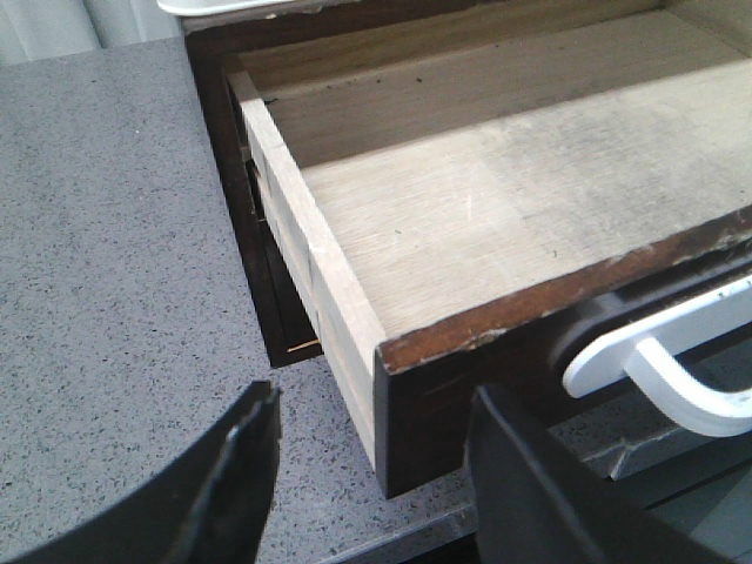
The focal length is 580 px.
If horizontal pixel positions are counted from the image's right edge, is the white curved hook-shaped handle located at 709,411's value smaller or larger than the gripper's? smaller
Would rotating the camera to the right push the white curved hook-shaped handle located at 709,411 further from the centre of view? no
